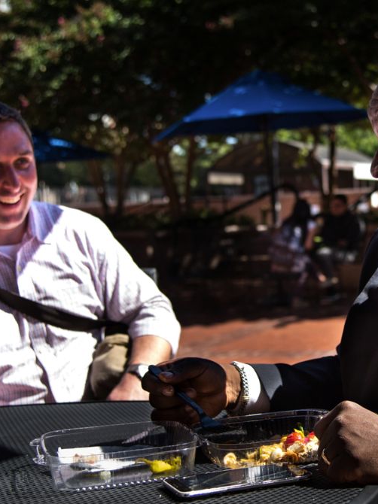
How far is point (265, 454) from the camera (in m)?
1.547
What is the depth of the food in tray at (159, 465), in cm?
152.6
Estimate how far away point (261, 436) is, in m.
1.643
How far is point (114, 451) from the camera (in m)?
1.510
